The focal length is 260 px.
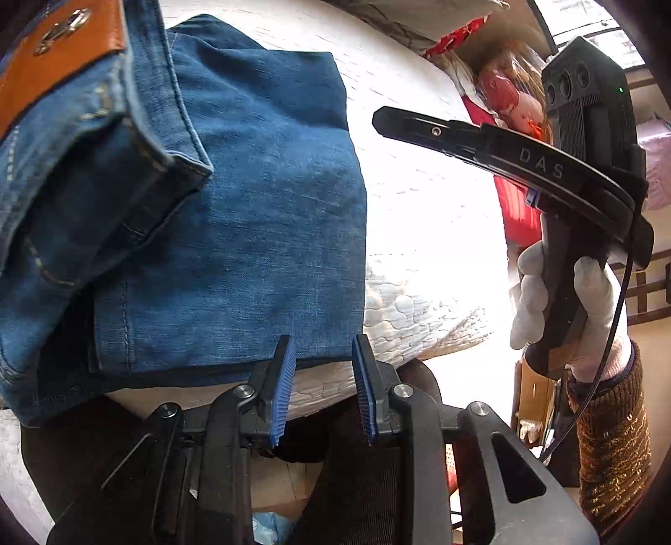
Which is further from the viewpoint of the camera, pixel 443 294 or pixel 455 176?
pixel 455 176

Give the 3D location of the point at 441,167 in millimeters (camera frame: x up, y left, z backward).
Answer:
(144, -157, -299)

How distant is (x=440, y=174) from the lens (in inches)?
11.54

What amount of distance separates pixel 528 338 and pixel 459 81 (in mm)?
788

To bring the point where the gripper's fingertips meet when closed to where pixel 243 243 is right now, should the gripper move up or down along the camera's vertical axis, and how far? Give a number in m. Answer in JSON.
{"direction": "up", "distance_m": 0.051}

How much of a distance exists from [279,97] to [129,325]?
0.163m

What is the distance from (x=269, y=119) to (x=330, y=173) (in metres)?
0.054

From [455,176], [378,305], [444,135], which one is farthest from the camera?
[455,176]

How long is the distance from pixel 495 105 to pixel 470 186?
0.589 meters

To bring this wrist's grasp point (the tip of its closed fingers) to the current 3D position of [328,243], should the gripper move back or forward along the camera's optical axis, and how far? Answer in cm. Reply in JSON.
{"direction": "forward", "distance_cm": 3.3}

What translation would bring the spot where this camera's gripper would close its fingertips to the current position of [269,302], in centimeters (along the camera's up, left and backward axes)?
(2.0, 2.9, -0.8)

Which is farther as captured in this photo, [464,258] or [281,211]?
[464,258]

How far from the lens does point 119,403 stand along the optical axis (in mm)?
132

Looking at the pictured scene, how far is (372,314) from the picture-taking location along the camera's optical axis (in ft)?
0.718

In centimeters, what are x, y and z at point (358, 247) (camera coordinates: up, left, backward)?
(1.9, -2.4, -17.7)

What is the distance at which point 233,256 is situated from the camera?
12.7 centimetres

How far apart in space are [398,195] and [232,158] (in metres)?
0.166

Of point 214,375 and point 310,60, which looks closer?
point 214,375

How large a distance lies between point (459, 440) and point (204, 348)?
4.61 inches

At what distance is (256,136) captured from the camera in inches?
5.24

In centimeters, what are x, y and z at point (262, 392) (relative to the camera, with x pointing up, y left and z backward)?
(-4.1, 2.1, -8.2)

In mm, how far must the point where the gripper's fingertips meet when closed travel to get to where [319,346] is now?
26

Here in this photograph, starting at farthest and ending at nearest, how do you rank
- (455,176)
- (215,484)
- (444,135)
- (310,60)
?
(455,176), (310,60), (444,135), (215,484)

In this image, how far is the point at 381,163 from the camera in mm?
227

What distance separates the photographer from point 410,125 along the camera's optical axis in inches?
5.20

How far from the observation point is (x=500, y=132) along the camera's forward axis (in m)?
0.084

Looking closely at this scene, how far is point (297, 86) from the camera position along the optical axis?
14.7 cm
